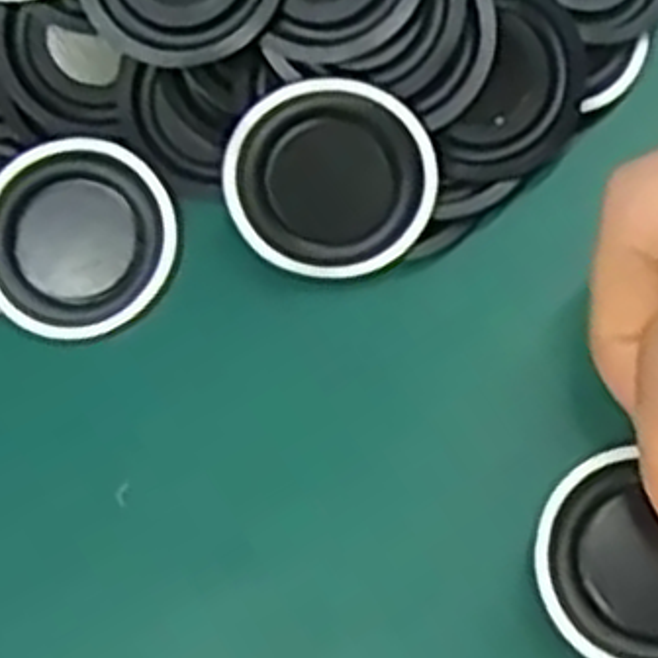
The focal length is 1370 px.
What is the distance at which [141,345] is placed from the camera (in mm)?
268

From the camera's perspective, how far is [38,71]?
0.865ft

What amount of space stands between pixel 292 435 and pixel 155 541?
1.26 inches

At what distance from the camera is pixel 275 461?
26.3cm

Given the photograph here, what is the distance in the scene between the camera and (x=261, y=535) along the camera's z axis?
0.261 metres

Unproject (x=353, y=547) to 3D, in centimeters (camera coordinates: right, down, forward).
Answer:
(0.5, 4.1, 25.9)

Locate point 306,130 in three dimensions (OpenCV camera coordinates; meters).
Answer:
(-0.004, -0.037, 0.252)

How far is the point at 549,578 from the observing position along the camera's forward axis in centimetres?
23.6

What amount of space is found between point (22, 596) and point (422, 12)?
131 mm

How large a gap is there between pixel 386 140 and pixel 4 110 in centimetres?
7.7

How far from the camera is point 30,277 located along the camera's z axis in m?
0.270

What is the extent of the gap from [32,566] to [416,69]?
117 mm

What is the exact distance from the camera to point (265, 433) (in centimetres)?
26.4

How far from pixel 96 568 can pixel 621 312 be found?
108 millimetres

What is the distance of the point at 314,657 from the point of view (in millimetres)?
256

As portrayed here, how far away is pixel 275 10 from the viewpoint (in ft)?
0.806

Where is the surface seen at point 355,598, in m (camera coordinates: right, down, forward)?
(0.005, 0.050, 0.258)
